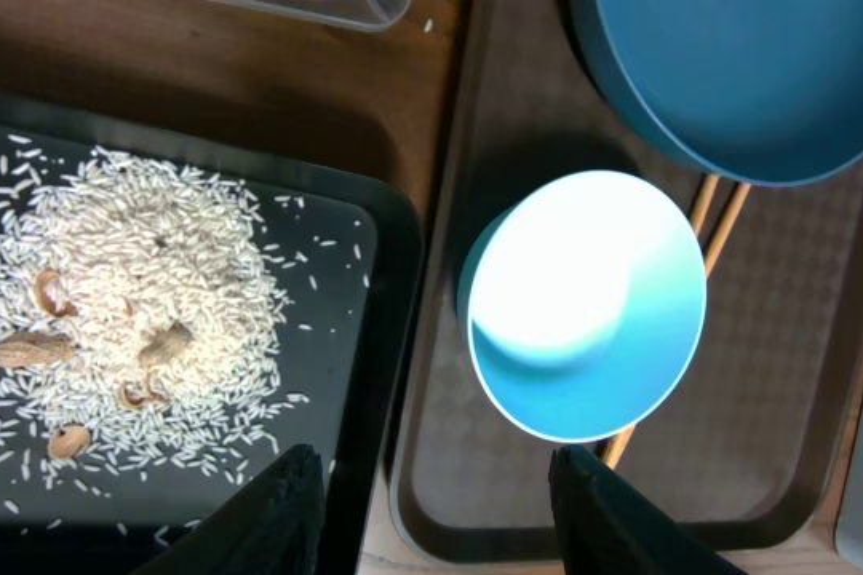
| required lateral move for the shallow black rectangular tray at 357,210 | left |
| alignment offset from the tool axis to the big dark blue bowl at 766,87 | 181 millimetres right / 47 millimetres up |
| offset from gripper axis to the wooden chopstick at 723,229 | 163 millimetres right / 26 millimetres down |
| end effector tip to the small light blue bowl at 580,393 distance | 179 millimetres |
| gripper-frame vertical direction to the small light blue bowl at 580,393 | down |
